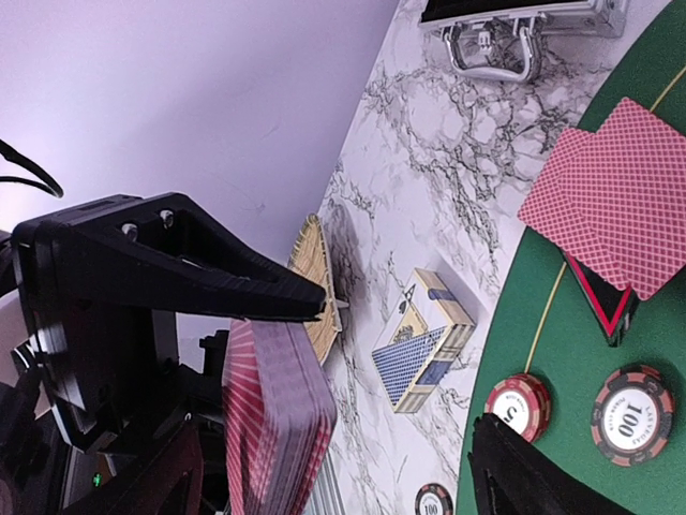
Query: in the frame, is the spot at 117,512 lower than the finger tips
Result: yes
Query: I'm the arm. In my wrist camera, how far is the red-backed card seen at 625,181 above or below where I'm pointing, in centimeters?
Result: 6.0 up
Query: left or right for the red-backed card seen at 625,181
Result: right
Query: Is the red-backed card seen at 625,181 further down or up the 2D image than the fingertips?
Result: up
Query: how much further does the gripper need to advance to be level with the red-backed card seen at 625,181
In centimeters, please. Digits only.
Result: 7.0
